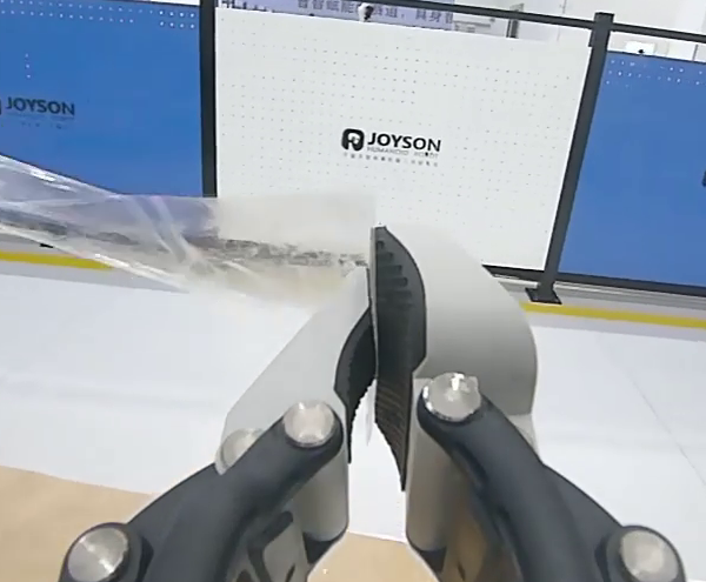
(1) Does the spot at (239, 188) fall at a range of less than 5 m from the camera?
Solution: yes
(2) So how far away from us is the spot at (559, 160) in this picture?
Solution: 2.22 m
(3) Work out how far the spot at (545, 235) is from the camera's viewpoint.
Solution: 2.36 m
(4) distance camera the spot at (480, 173)
Solution: 2.28 m
